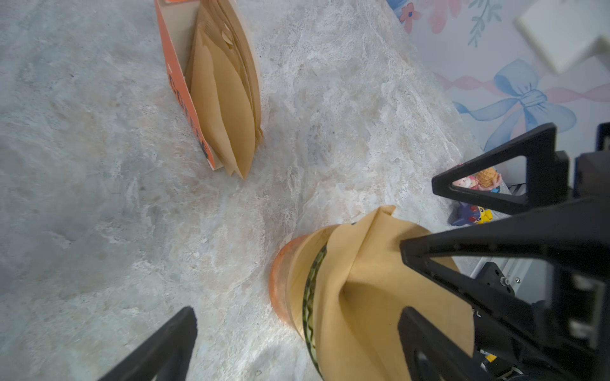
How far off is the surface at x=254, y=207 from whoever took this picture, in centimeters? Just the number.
26.8
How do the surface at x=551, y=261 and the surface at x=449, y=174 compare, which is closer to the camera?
surface at x=551, y=261
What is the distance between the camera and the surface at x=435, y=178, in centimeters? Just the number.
19.3
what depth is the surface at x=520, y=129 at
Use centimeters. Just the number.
41.1
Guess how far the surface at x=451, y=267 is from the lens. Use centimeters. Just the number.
13.0
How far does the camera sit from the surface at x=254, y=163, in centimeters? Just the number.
27.9
